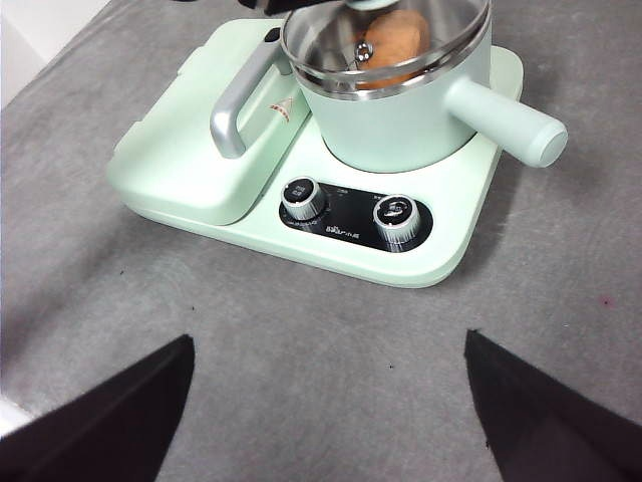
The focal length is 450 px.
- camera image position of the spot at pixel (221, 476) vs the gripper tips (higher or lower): lower
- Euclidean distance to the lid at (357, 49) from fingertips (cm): 29.2
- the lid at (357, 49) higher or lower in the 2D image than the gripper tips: higher
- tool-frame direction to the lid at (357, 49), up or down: up
